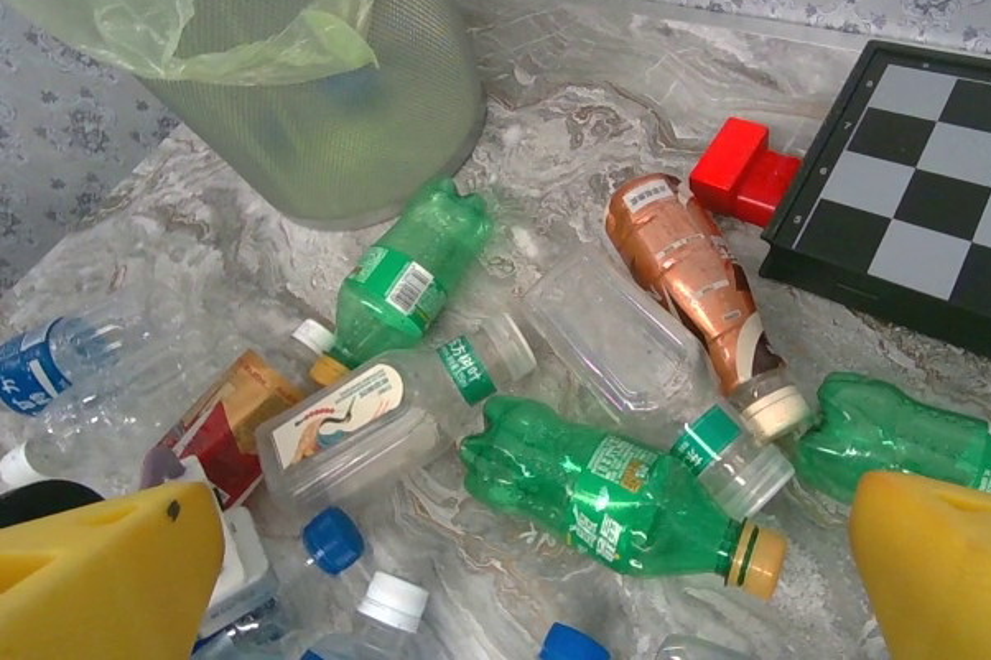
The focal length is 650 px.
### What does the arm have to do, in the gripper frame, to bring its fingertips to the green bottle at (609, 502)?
Right 37 millimetres, then down 153 millimetres, then forward 152 millimetres.

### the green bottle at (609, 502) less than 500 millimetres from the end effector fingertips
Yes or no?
Yes.

